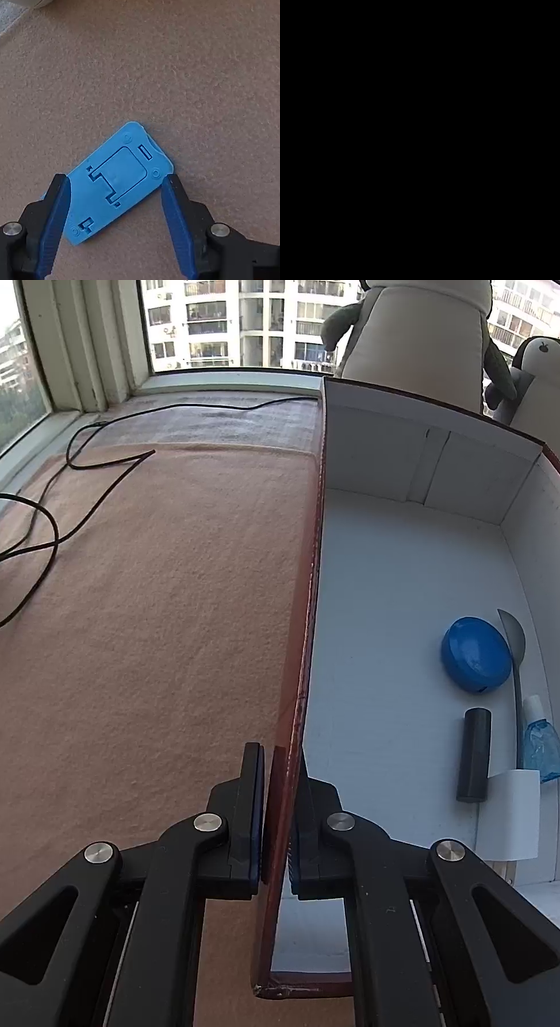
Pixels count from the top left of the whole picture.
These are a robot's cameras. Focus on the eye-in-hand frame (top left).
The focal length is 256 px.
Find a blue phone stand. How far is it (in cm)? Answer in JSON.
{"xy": [113, 186], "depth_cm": 13.1}
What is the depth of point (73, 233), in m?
0.14
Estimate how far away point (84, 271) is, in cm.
14.1
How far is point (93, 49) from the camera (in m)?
0.15
